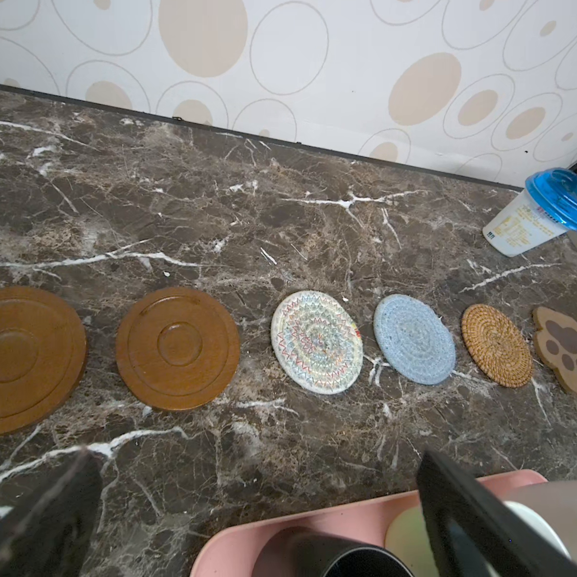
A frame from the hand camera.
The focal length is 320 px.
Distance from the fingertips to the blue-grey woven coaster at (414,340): 33.9 centimetres.
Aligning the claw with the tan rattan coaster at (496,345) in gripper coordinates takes 30.8 centimetres to the right and 16.4 centimetres down.
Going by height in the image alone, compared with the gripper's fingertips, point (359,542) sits lower.
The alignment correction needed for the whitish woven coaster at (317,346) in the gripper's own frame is 6.0 centimetres to the right and 11.5 centimetres down.
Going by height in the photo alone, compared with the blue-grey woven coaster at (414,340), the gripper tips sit lower.
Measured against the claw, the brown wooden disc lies left.
